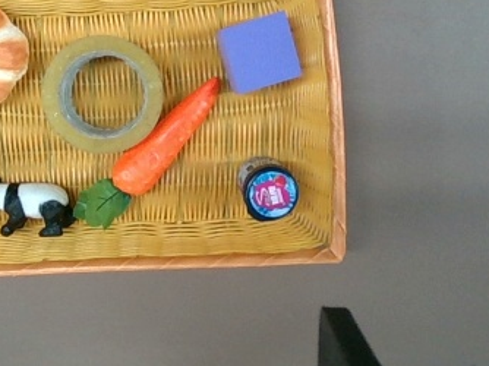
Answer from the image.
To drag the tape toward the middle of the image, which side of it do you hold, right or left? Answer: right
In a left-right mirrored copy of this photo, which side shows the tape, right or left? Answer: right
